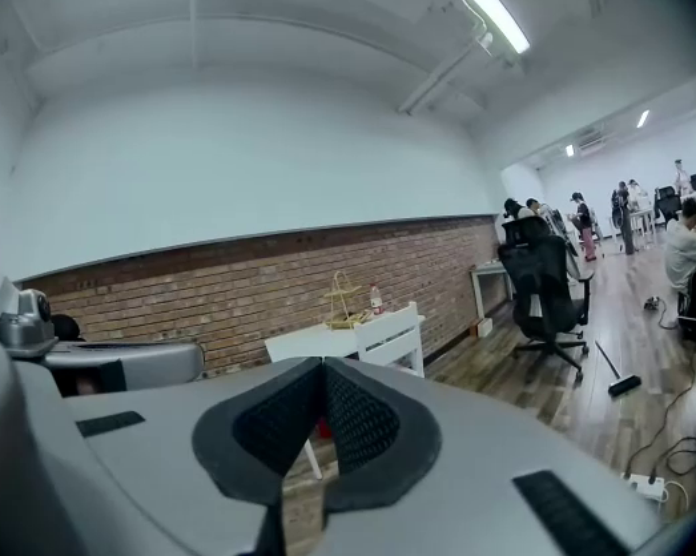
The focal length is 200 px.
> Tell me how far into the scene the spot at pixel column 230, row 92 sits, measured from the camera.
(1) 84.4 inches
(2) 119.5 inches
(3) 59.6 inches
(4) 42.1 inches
(4)
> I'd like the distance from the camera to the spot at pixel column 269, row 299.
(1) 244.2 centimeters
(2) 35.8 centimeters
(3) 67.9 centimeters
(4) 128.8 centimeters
(4)
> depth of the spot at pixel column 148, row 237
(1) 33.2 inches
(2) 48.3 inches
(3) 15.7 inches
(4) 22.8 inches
(1)
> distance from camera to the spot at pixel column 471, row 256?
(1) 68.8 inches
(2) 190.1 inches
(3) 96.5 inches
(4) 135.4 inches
(3)
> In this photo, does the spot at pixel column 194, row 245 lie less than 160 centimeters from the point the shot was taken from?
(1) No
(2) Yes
(2)
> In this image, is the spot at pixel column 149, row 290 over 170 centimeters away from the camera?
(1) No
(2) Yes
(1)
